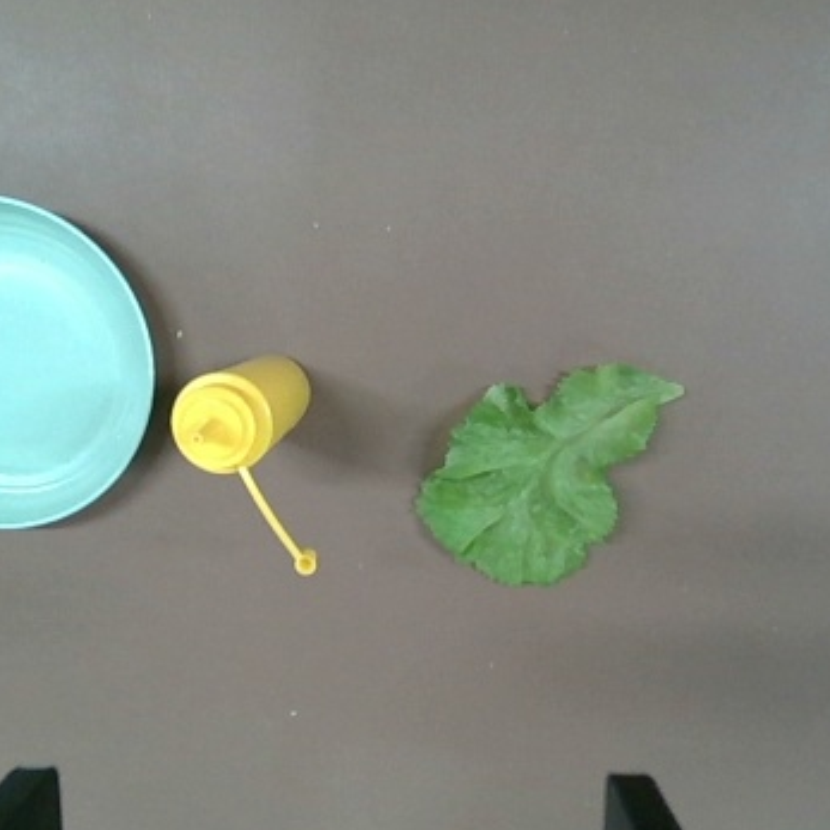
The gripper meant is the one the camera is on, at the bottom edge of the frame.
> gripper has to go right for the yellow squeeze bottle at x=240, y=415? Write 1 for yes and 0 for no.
0
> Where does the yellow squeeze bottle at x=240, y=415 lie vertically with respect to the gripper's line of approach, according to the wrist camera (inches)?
Up by 1.9 inches.
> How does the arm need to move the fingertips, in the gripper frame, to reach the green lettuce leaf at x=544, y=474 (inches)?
Right by 3.9 inches / up by 0.2 inches / forward by 15.6 inches.
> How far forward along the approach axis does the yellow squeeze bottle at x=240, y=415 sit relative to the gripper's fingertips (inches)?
10.3 inches.
